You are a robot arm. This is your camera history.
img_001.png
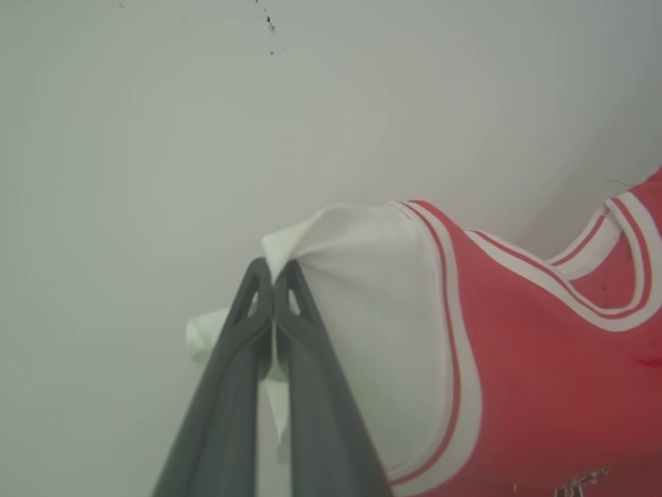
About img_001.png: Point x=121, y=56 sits 0.221 m from the camera.
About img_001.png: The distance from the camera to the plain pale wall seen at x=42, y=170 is 0.221 m.
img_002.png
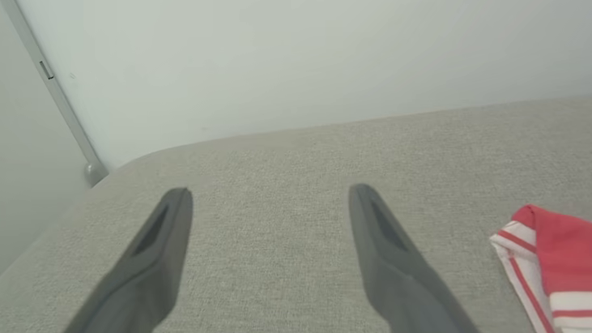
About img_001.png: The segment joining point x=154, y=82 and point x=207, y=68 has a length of 0.037 m.
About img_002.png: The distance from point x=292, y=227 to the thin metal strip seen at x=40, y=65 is 0.708 m.
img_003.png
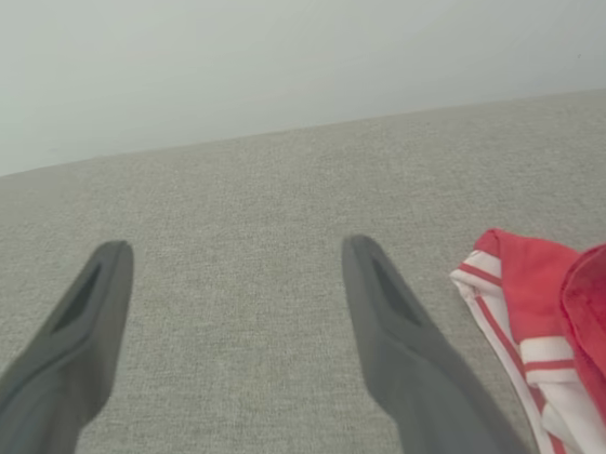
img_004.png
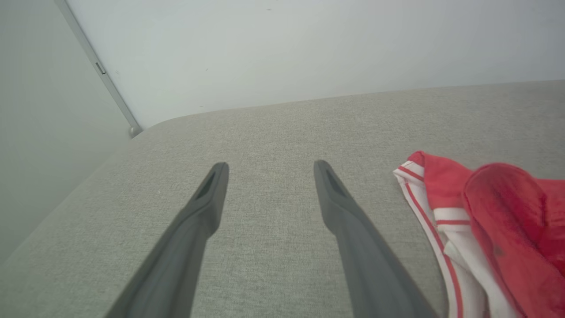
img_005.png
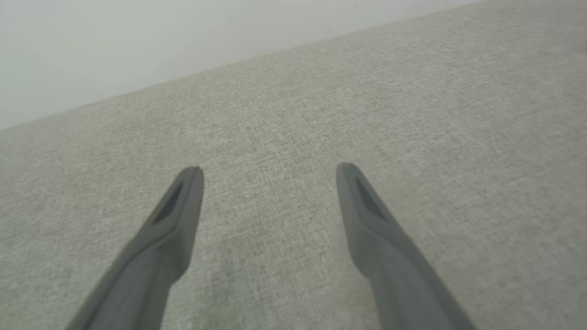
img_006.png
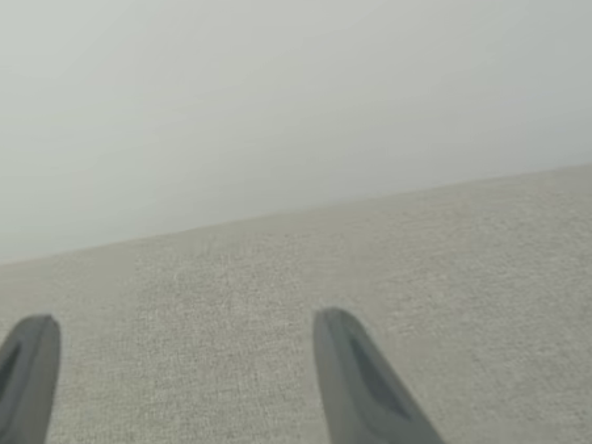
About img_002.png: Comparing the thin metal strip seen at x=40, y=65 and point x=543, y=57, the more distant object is the thin metal strip seen at x=40, y=65.
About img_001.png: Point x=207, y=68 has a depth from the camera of 0.242 m.
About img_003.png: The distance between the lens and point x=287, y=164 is 0.412 m.
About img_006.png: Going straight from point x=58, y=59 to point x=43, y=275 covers 0.247 m.
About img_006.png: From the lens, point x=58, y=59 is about 0.565 m away.
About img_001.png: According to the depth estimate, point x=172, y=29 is 0.228 m from the camera.
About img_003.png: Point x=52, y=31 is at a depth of 0.638 m.
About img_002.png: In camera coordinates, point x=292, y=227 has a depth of 0.317 m.
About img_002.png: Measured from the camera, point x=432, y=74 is 0.639 m away.
